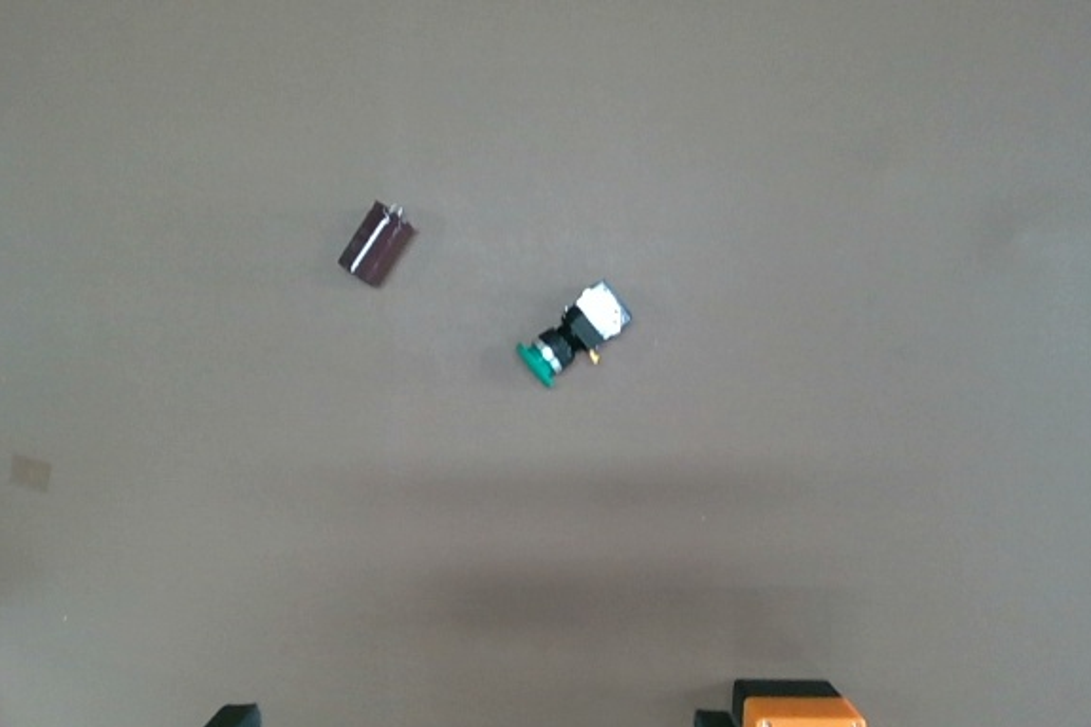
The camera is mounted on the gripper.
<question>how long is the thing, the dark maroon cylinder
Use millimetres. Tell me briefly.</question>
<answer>That's around 57 mm.</answer>
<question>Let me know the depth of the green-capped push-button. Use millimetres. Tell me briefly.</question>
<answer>Depth: 516 mm.</answer>
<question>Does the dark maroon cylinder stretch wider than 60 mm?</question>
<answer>nope</answer>
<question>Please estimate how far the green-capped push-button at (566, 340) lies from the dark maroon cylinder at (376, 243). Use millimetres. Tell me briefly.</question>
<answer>My estimate is 147 mm.</answer>
